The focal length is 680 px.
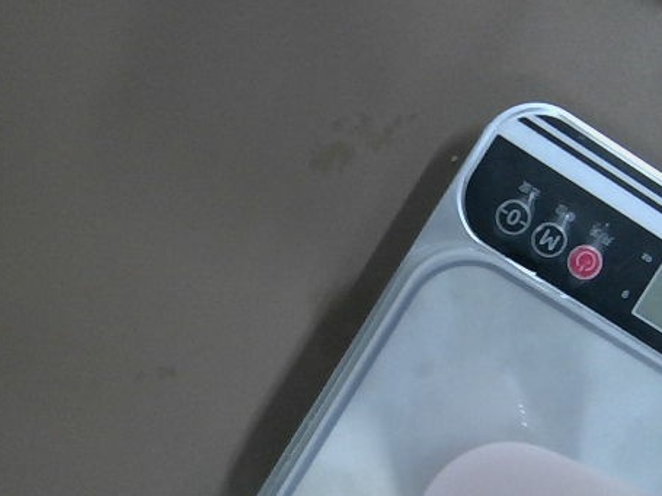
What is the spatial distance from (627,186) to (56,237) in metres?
0.198

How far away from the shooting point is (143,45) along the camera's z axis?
24.1 cm

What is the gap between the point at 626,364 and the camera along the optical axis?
211 mm

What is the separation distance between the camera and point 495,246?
8.78 inches

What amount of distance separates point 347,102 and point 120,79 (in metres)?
0.079

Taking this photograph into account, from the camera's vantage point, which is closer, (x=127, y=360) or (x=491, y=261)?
(x=491, y=261)

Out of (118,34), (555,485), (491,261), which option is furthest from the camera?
(118,34)

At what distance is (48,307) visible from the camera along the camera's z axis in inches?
9.70

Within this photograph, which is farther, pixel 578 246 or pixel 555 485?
pixel 578 246

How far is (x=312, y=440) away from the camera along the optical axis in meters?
0.212

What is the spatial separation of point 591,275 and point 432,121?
7.7 cm

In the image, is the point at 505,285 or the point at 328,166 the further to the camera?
the point at 328,166

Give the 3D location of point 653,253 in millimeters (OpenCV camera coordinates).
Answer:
(110, 2, 224)

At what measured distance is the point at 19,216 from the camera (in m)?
0.245

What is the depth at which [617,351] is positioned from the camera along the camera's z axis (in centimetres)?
21.1

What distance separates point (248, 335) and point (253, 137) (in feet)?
0.232

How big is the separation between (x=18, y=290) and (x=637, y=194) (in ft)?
0.713

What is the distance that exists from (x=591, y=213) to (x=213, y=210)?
0.429ft

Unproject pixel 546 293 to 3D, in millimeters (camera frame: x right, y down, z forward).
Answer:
(68, 14, 211)

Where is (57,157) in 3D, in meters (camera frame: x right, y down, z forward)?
(-0.095, -0.031, 0.243)

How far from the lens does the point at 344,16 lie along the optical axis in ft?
0.788

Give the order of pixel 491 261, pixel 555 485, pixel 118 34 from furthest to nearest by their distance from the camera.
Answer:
pixel 118 34 → pixel 491 261 → pixel 555 485

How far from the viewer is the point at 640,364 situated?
0.211 metres
